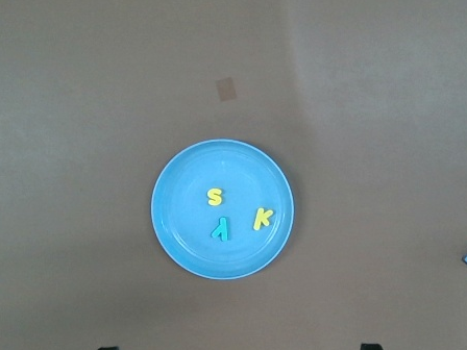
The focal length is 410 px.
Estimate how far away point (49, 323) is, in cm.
60.2
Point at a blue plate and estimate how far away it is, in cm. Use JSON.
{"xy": [207, 236], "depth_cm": 58.6}
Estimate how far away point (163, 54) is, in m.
0.558
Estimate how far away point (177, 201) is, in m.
0.576
